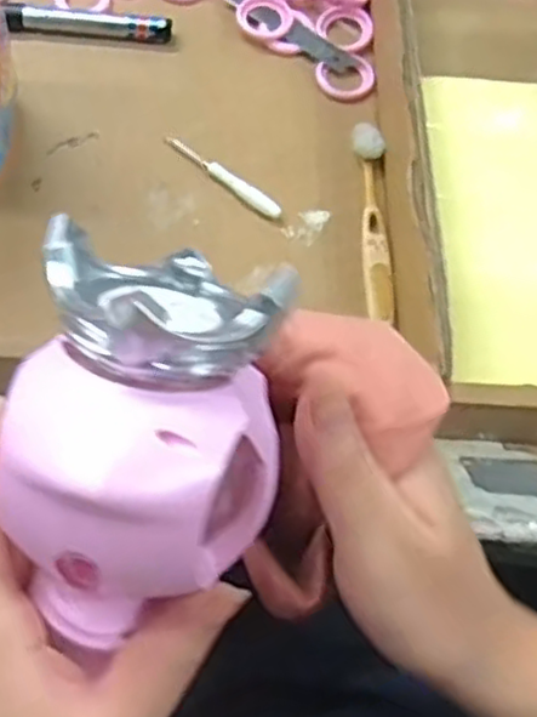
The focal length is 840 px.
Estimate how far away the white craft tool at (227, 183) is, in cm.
50.3
